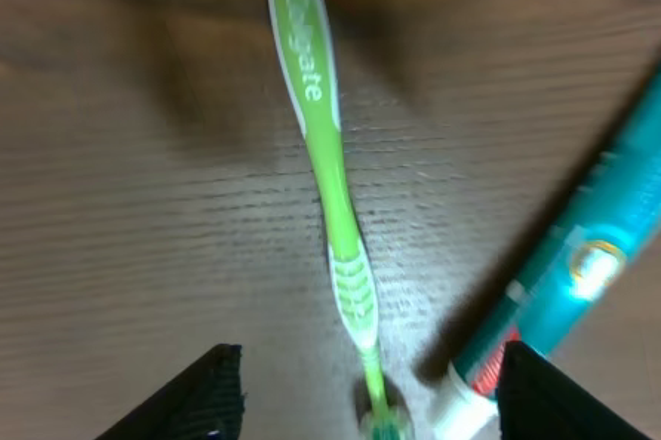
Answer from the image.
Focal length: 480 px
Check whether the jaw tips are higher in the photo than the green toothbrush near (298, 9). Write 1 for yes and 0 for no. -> 0
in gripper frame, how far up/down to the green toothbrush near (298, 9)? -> up: 6.3 centimeters
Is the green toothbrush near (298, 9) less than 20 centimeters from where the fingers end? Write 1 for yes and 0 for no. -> 1
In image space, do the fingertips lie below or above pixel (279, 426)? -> above
